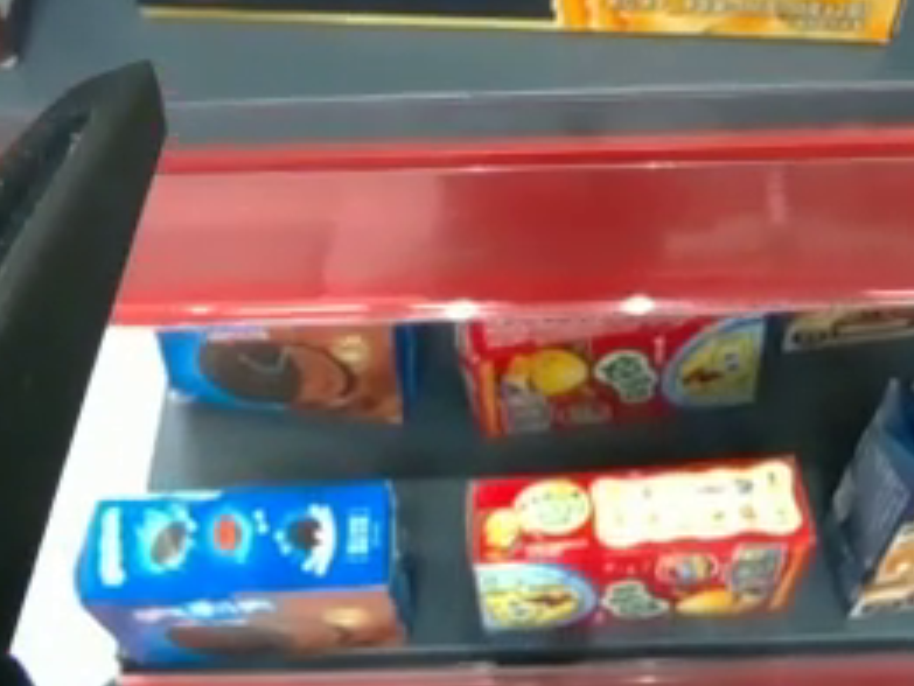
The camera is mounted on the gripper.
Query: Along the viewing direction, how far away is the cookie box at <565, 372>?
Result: Maybe 22.0 in.
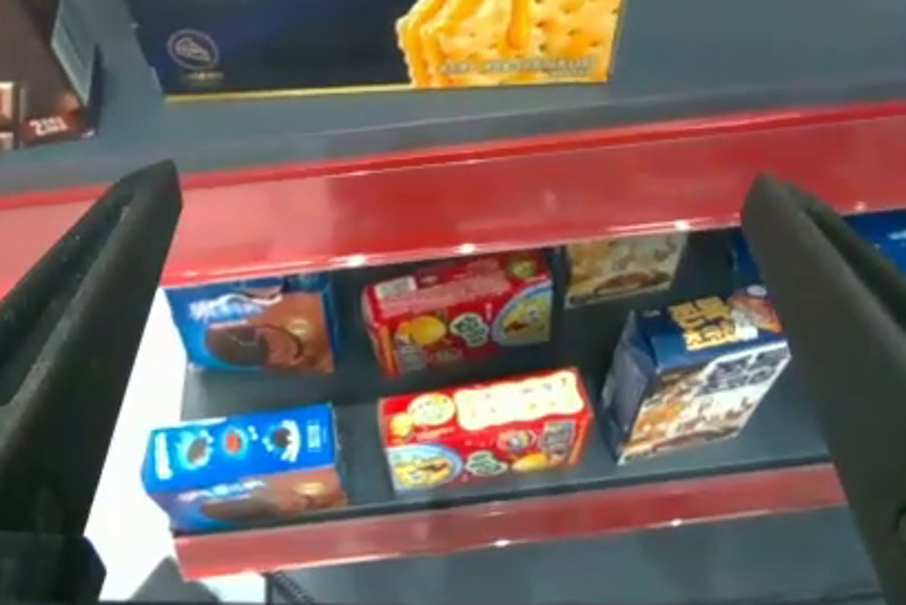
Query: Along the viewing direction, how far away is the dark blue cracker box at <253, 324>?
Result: Maybe 22.8 in.
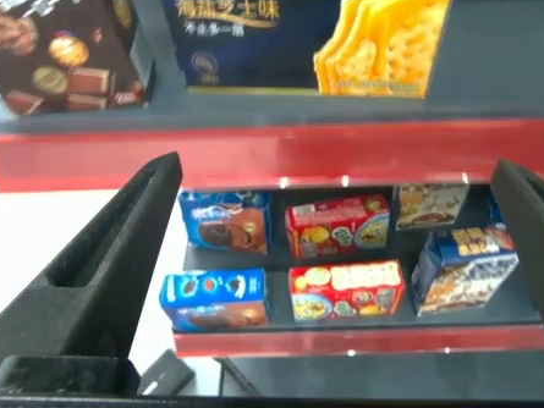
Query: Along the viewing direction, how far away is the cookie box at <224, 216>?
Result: Maybe 22.8 in.
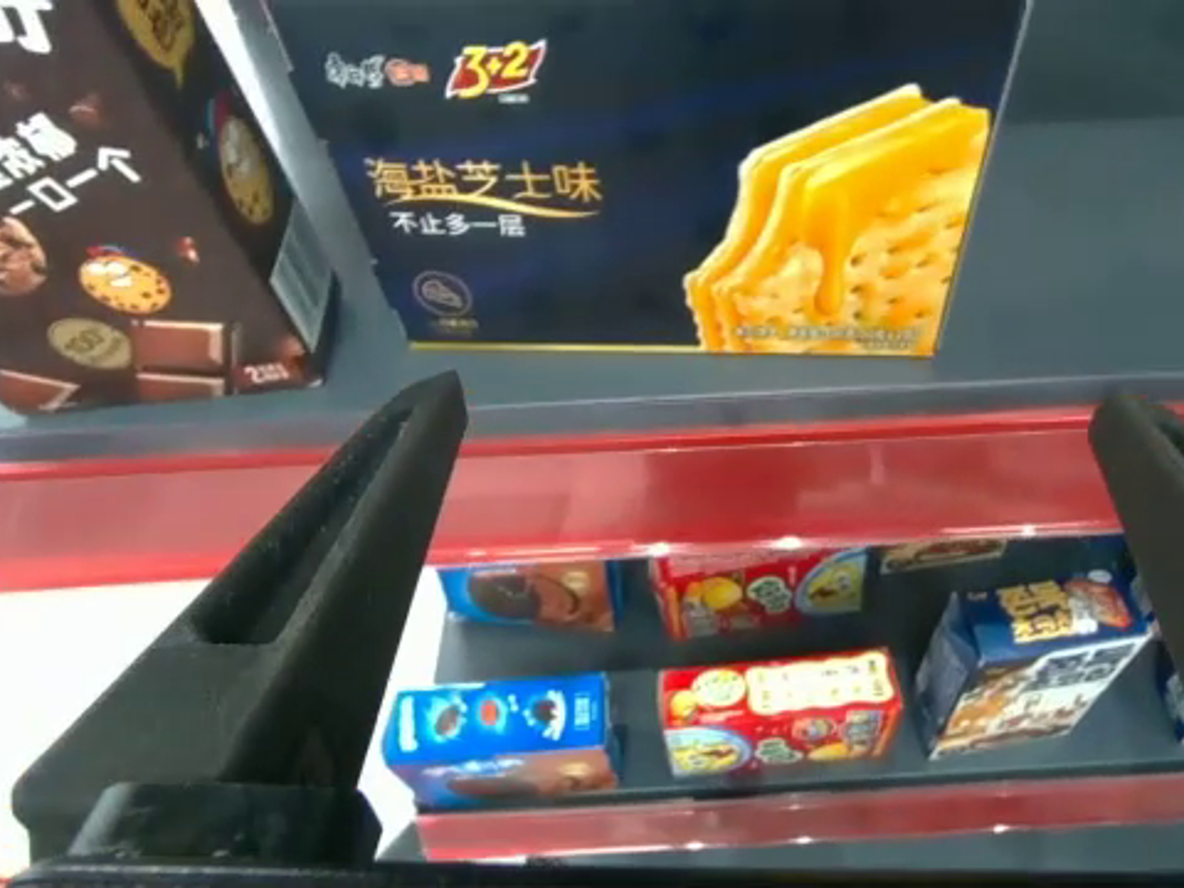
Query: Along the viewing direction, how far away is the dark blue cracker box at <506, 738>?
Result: Maybe 18.6 in.
